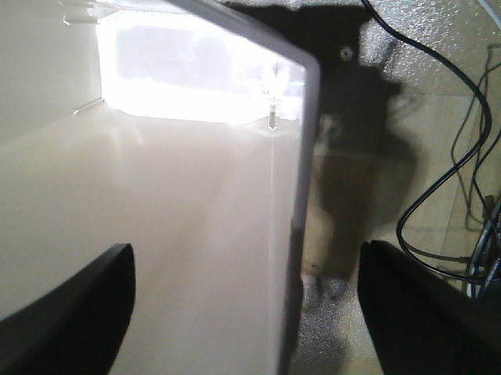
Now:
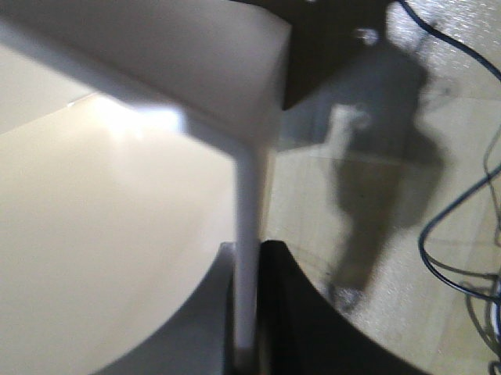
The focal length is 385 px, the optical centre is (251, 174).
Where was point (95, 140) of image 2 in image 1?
[94, 146]
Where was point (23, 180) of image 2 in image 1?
[31, 181]
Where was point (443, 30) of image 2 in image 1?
[409, 35]
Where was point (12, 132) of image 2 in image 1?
[16, 140]
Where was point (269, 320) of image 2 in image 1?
on the gripper
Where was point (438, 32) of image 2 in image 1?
[405, 37]
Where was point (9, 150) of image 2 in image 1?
[14, 156]
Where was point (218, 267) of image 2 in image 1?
on the gripper
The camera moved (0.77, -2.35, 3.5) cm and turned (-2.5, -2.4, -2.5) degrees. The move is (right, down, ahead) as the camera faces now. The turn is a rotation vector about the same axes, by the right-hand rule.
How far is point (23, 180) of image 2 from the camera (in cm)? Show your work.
Same point in image 1: (31, 181)
Lens distortion: small
With the camera's turn undone = (31, 181) rotated by (2.5, 2.4, 2.5) degrees = (52, 155)
Parallax in x = 52 - 23 = 29 px
Pixels from centre = 52 - 251 = -199 px
Depth = (focal length · move right - pixels from centre · move ahead) / parallax = (385 · 0.77 - (-199) · 3.5) / 29 = (296.45 - (-696.5)) / 29 = 992.95 / 29 = 34.2 cm
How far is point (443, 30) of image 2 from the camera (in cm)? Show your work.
Same point in image 1: (409, 35)
Lens distortion: small
With the camera's turn undone = (409, 35) rotated by (2.5, 2.4, 2.5) degrees = (438, 21)
Parallax in y = 21 - 30 = -9 px, too small to triangulate
Depth by eye ≈ 54.3 cm
